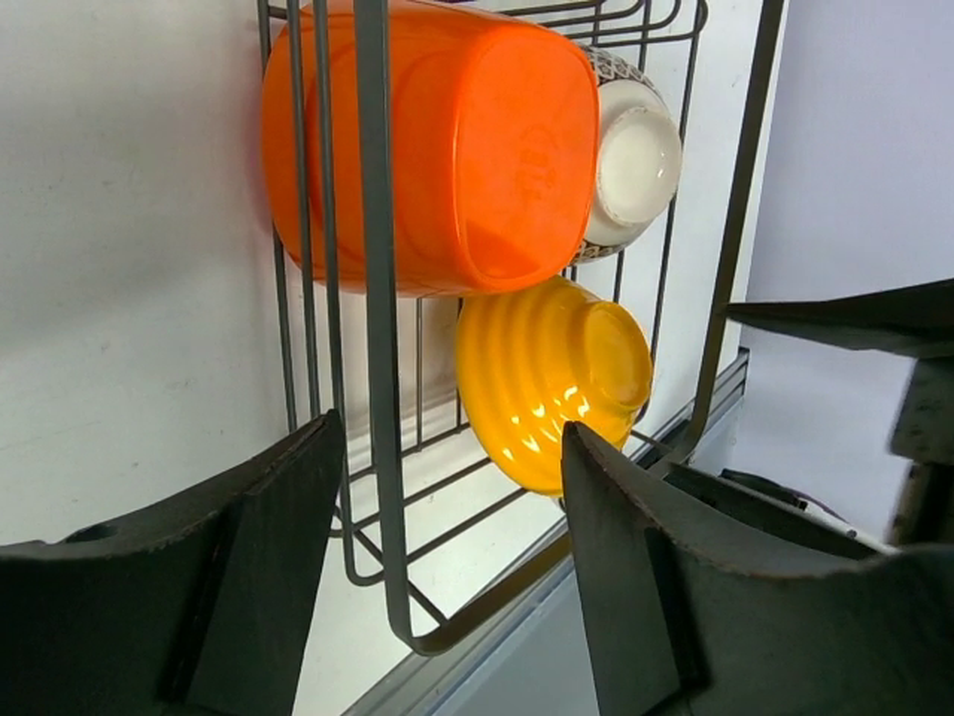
Question: Is the yellow bowl at (552,354) leftward or rightward of the gripper?
Answer: right

Question: How far forward until the jaws are level with the yellow bowl at (552,354) in centimeters?
Answer: 9.2

Question: How far do I need to slide sideways to line up with the orange bowl at (495,100) in centimeters? Use signs: + is right.
Answer: 1.1

Question: How far should I advance the hand so its fingertips are level with the orange bowl at (495,100) in centimeters?
Answer: 8.8

